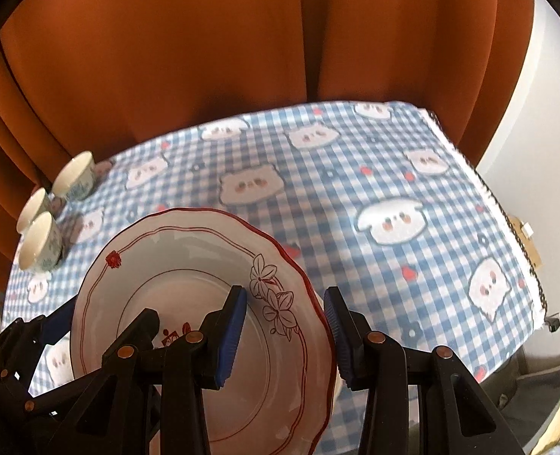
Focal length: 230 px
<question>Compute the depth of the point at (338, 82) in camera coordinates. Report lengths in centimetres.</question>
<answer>I'd estimate 44.4 cm.</answer>
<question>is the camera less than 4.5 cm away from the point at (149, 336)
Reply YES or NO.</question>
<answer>NO</answer>
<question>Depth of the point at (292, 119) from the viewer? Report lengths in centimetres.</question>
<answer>The depth is 45.5 cm.</answer>
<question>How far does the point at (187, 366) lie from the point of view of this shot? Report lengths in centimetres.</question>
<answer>The camera is 6.1 cm from the point at (187, 366).</answer>
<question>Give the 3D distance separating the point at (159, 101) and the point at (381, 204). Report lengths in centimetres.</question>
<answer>Best guess: 47.3 cm.</answer>
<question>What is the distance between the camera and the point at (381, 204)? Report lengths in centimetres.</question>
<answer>It's 32.3 cm away.</answer>
